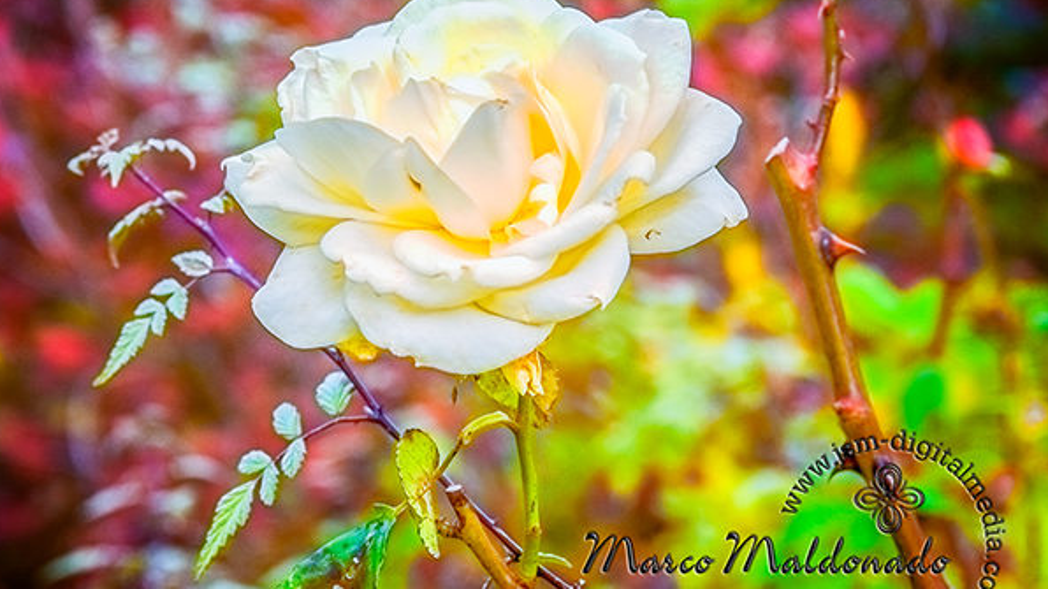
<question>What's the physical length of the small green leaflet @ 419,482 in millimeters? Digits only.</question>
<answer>25</answer>
